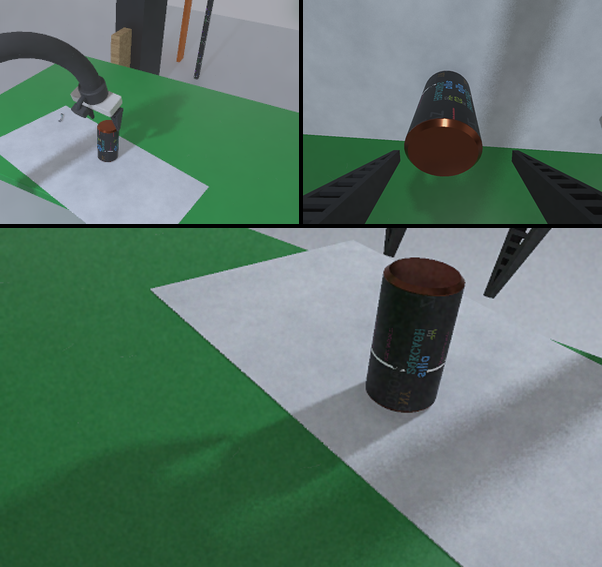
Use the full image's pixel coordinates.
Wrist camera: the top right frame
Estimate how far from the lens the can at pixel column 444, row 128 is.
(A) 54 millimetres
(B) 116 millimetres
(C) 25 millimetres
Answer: B
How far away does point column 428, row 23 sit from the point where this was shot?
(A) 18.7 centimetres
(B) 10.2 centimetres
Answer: A
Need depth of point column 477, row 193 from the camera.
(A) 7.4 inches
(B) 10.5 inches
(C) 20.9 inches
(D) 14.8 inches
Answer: D
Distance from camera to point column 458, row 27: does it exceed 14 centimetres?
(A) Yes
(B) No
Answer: A
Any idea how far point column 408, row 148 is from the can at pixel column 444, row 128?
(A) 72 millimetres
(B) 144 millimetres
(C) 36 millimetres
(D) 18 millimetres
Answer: C
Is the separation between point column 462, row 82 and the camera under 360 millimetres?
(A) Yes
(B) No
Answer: A
